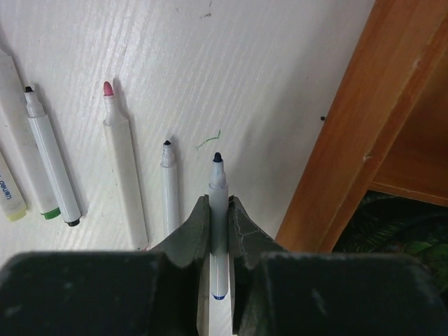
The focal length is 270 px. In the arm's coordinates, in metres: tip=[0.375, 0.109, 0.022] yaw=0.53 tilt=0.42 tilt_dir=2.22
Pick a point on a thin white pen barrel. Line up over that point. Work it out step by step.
Thin white pen barrel: at (40, 126)
Where the gripper would land: (220, 199)
Error right in the image ≈ -0.094 m
Error up in the image ≈ 0.039 m
Image right, in the arm's axes = (cos(yaw), sin(yaw)) = (cos(0.53), sin(0.53)) = (0.863, 0.506)
Image up, in the arm's axes = (-sin(yaw), cos(yaw)) = (-0.506, 0.863)
Move = error right × image right + error up × image up = -0.094 × (0.863, 0.506) + 0.039 × (-0.506, 0.863) = (-0.101, -0.014) m
New position = tip + move = (0.375, 0.109) + (-0.101, -0.014) = (0.274, 0.095) m
Length of the move = √((-0.101)² + (-0.014)²) = 0.102 m
Lined up before moving (within 0.02 m)? 0.102 ≥ 0.02, so no
